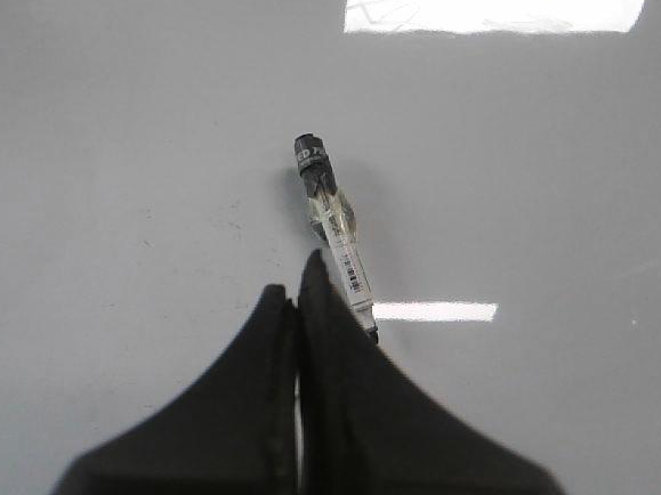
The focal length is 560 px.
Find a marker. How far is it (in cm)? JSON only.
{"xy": [332, 220], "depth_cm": 34.8}
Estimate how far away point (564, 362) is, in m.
0.358
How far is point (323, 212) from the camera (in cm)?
35.0
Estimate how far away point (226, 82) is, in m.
0.394
